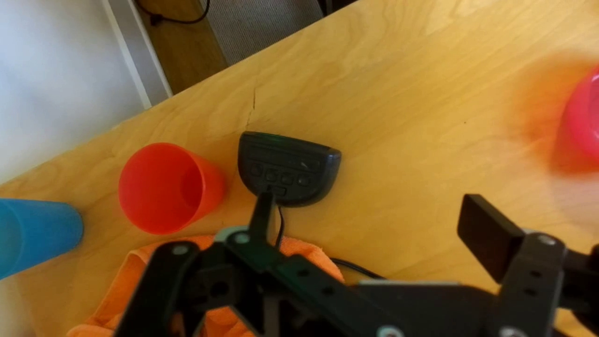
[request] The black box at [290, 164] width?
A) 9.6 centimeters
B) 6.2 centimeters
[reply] B) 6.2 centimeters
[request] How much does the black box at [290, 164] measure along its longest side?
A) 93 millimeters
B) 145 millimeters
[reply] A) 93 millimeters
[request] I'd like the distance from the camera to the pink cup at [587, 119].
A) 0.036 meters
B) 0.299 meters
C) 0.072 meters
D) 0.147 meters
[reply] B) 0.299 meters
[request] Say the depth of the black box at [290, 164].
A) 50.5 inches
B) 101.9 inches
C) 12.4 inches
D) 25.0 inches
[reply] C) 12.4 inches
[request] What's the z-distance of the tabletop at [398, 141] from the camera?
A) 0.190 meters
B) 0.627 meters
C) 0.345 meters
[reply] C) 0.345 meters
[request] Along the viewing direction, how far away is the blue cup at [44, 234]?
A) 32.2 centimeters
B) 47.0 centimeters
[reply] A) 32.2 centimeters
